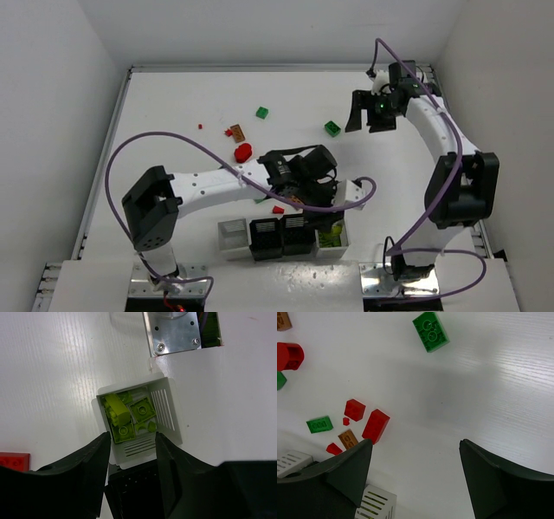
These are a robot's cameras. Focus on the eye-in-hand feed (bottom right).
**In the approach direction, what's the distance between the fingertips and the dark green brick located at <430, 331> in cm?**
15.9 centimeters

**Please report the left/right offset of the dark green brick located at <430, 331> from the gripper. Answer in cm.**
right 2.1 centimeters

